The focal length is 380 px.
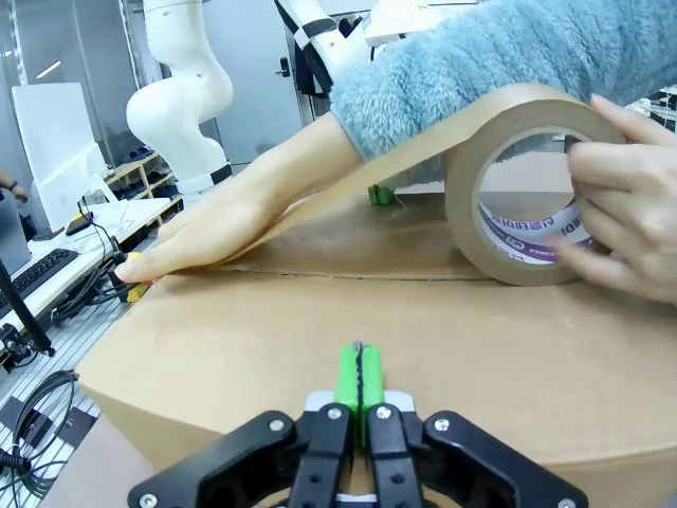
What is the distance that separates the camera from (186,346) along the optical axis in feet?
0.646

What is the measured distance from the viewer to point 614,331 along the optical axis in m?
0.150

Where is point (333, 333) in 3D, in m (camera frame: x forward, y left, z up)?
(0.189, 0.003, -0.036)

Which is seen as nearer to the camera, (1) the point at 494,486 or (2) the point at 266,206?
(1) the point at 494,486

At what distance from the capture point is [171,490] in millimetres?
70

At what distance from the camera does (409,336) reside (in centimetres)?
18.1

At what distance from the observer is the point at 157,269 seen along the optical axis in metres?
0.251

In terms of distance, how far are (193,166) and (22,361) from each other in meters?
0.569

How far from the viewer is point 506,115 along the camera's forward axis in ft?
0.500

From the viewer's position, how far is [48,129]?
71.8cm

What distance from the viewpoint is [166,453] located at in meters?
0.193

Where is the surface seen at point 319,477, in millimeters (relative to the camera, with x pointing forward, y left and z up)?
(79, 5, -50)

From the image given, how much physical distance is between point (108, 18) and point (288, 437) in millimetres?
3753

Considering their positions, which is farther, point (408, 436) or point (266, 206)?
point (266, 206)

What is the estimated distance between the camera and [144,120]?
0.538 metres

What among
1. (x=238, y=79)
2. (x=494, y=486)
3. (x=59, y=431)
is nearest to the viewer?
(x=494, y=486)

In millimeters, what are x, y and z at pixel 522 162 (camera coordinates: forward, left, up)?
(650, -350, 193)

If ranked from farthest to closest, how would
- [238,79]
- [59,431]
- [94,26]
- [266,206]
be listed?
[238,79] → [94,26] → [59,431] → [266,206]

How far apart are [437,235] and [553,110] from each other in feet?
0.424

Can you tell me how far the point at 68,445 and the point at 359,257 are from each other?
0.509 meters

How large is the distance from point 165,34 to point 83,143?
74.1 cm

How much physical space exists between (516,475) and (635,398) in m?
0.093
